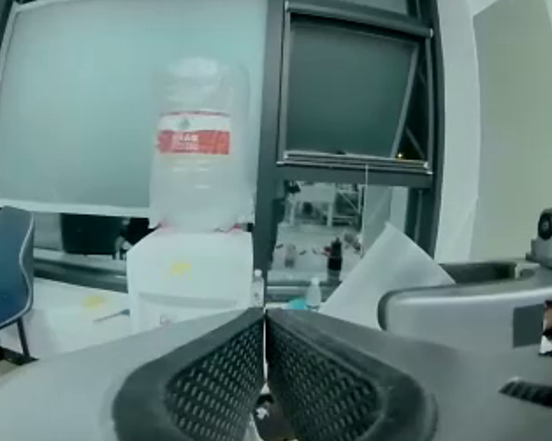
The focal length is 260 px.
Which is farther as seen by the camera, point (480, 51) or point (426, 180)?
point (426, 180)

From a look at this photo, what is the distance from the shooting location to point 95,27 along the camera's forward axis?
103.6cm

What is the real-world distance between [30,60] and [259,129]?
1460 millimetres

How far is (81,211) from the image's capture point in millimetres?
1227

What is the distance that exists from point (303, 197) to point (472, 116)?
3.185ft

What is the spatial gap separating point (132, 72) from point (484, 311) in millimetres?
1530

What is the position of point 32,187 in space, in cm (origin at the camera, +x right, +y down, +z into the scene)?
(-138.8, -14.5, 117.2)

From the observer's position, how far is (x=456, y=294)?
0.113 metres

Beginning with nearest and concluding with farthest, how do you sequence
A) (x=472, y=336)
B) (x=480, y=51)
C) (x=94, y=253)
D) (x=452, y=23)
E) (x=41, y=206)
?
(x=472, y=336) → (x=480, y=51) → (x=452, y=23) → (x=41, y=206) → (x=94, y=253)

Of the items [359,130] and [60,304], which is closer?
[60,304]

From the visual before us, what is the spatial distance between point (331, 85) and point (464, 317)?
1.459m

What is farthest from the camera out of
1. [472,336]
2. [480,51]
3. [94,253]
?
[94,253]

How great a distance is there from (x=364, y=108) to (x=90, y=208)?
161.8cm

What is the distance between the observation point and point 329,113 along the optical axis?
137.3 centimetres

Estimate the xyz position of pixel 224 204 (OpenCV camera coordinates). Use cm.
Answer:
(-13.3, -4.0, 67.4)

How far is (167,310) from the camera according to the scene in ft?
2.026

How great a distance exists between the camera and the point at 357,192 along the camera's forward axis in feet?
5.179

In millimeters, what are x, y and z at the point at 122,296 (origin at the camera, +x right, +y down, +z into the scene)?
(-757, 397, 1206)

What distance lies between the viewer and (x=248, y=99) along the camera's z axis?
0.678 m

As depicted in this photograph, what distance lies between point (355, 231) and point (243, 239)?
1.089 metres

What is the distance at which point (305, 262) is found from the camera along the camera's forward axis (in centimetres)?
165.0

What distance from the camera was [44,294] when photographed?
1.061m
